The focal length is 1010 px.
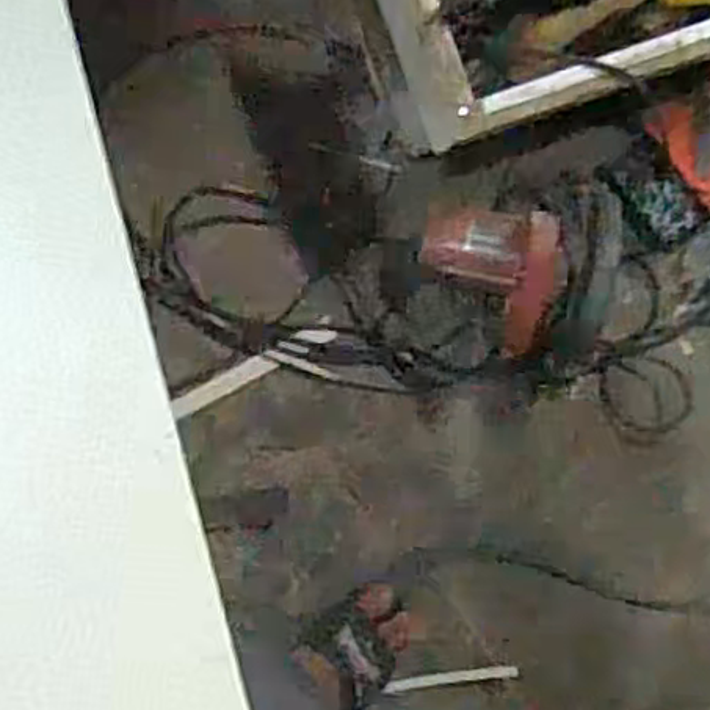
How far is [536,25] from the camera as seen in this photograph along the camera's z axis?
1161 mm

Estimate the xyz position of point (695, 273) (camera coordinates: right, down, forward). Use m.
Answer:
(0.441, -0.108, 1.330)

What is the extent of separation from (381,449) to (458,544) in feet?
0.49

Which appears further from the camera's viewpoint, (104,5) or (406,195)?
(406,195)

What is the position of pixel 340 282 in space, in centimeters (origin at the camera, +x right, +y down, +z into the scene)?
(-1.9, -9.0, 124.2)

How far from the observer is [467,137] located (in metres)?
1.04

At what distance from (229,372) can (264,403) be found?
56 millimetres

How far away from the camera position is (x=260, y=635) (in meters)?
1.18

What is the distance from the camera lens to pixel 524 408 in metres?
1.27

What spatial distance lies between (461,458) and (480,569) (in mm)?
138

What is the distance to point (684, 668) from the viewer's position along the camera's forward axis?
1.36 metres

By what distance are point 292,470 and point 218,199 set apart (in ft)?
1.11

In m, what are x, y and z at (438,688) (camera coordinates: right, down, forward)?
(0.097, 0.395, 1.232)

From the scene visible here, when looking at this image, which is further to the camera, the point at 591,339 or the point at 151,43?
the point at 591,339

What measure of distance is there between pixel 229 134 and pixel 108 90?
0.15m

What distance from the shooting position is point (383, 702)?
121.1cm

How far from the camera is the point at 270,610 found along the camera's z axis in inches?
46.67

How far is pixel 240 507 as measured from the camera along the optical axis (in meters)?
1.20

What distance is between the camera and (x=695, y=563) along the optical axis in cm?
138.2

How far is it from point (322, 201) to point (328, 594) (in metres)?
0.47
